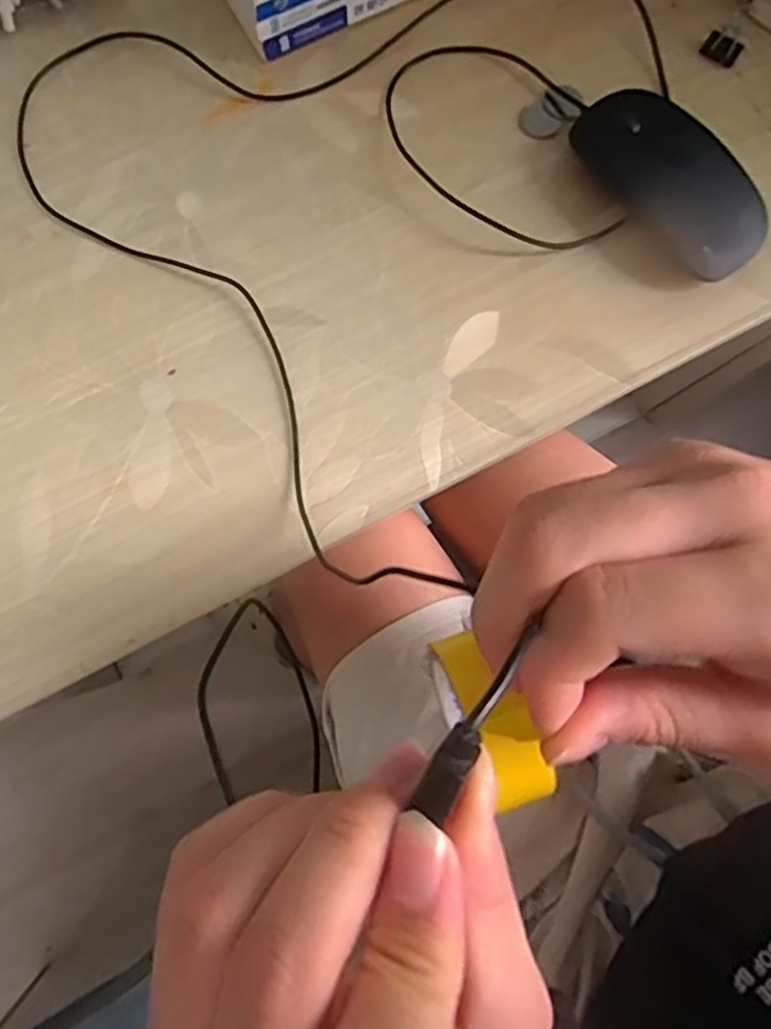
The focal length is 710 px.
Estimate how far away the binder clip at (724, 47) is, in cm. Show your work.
Opposite edges: (703, 40), (738, 59)
Physical size ≈ 2.2 cm
Size in the image = √((738 − 703)² + (59 − 40)²) = 40 px
Distance = focal length × physical size ÷ size in the image = 710 × 2.2 ÷ 40 = 39.1 cm
